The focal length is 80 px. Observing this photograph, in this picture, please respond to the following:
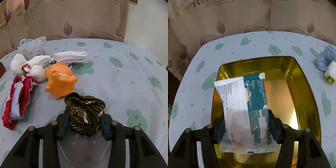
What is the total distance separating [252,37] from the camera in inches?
12.30

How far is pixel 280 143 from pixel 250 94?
7.0 cm

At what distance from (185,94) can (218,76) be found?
166mm

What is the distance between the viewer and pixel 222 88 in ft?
0.35

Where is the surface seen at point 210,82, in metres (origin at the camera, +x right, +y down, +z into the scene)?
(-0.120, -0.007, 0.205)

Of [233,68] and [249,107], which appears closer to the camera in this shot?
[249,107]

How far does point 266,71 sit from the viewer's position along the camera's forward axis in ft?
0.66

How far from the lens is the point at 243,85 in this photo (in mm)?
109

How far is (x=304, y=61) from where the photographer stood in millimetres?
212

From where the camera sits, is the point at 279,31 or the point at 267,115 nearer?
the point at 267,115

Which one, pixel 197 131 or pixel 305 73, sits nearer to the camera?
pixel 197 131

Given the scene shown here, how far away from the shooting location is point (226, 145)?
0.08 metres

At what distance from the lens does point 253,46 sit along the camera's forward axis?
0.27 metres

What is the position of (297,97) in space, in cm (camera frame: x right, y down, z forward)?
(10.2, 2.9, 15.4)

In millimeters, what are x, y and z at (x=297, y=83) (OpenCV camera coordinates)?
(103, -3, 159)

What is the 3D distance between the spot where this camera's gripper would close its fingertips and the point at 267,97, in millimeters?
58

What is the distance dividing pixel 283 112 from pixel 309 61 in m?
0.20

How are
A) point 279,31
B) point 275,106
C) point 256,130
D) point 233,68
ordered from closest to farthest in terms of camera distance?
point 256,130
point 275,106
point 233,68
point 279,31

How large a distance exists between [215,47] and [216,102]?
0.30 m

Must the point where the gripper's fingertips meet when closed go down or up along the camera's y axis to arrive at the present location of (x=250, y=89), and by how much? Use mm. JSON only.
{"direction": "up", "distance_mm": 36}

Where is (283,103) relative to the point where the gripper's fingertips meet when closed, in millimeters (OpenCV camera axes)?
(75, -3, 28)

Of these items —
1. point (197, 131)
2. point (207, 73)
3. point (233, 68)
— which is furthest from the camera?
point (207, 73)

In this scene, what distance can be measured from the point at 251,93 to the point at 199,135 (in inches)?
3.28

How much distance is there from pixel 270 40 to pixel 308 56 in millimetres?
163

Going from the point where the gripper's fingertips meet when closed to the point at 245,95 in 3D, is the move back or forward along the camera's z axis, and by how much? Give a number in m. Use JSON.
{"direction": "back", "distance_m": 0.024}

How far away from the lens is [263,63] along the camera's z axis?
17.7 cm

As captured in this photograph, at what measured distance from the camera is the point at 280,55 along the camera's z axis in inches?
9.24
